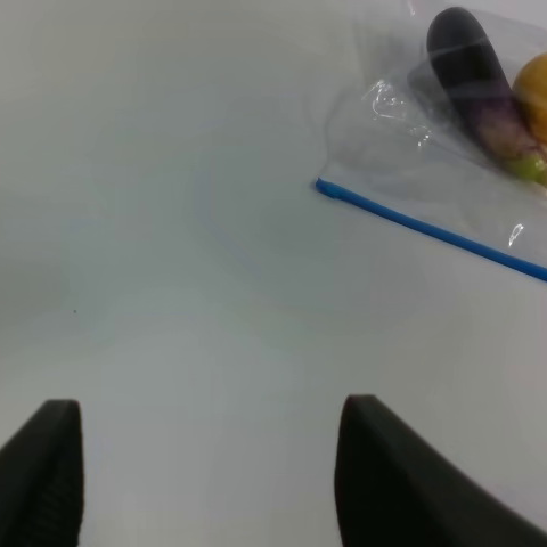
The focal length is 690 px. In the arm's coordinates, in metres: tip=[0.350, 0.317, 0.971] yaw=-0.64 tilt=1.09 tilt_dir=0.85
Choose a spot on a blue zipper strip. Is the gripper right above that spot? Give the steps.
Blue zipper strip: at (328, 188)
Going straight down, the gripper lands: below the image
Offset right in the image ≈ 0.121 m
Offset up in the image ≈ 0.288 m
Image right, in the arm's axes = (cos(yaw), sin(yaw)) = (cos(-0.64), sin(-0.64)) = (0.802, -0.597)
Image up, in the arm's axes = (-sin(yaw), cos(yaw)) = (0.597, 0.802)
Move = offset right × image right + offset up × image up = 0.121 × (0.802, -0.597) + 0.288 × (0.597, 0.802) = (0.269, 0.159) m
Target = tip + move = (0.350, 0.317) + (0.269, 0.159) = (0.619, 0.476) m
Distance to move = √(0.269² + 0.159²) = 0.312 m
Lined up (within 0.02 m)? 0.312 ≥ 0.02, so no
